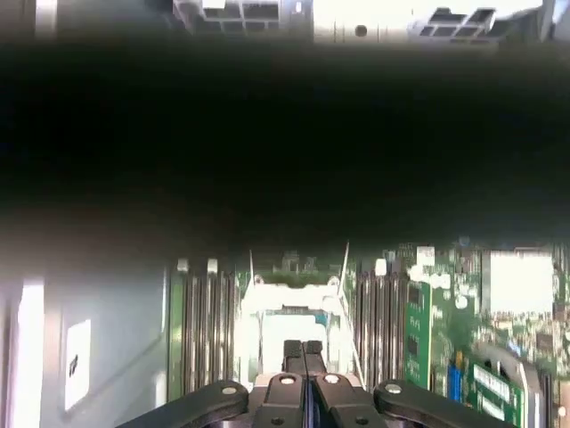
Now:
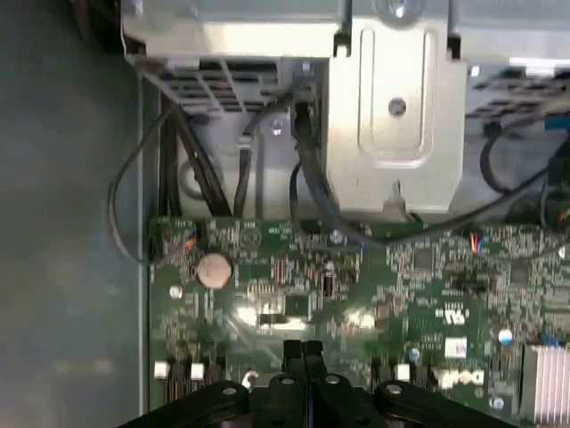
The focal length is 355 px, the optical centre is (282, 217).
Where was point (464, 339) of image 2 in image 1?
[431, 249]
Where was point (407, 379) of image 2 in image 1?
[383, 274]
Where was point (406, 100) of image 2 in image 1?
[367, 27]
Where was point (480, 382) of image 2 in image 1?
[446, 285]
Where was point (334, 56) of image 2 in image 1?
out of view
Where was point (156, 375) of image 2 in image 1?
[178, 270]
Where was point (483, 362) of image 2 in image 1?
[447, 269]
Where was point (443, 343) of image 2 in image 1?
[413, 253]
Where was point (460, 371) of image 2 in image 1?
[428, 276]
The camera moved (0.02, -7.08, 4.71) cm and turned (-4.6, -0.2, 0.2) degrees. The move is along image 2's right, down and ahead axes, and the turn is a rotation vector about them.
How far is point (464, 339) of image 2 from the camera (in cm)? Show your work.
In image 1: (431, 249)
Lens distortion: small
With the camera's turn undone = (431, 249) rotated by (4.6, 0.2, -0.2) degrees = (432, 220)
Parallax in y = 220 - 339 = -119 px
Pixels from centre = 220 - 217 = 3 px
Depth = (focal length × move down - pixels from centre × move ahead) / parallax = (355 × (-7.08) - 3 × 4.71) / (-119) = (-2513.4 - 14.13) / (-119) = -2527.53 / (-119) = 21.2 cm
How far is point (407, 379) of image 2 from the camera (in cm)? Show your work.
In image 1: (383, 274)
Lens distortion: small
With the camera's turn undone = (383, 274) rotated by (4.6, 0.2, -0.2) degrees = (384, 245)
Parallax in y = 245 - 379 = -134 px
Pixels from centre = 245 - 217 = 28 px
Depth = (focal length × move down - pixels from centre × move ahead) / parallax = (355 × (-7.08) - 28 × 4.71) / (-134) = (-2513.4 - 131.88) / (-134) = -2645.28 / (-134) = 19.7 cm
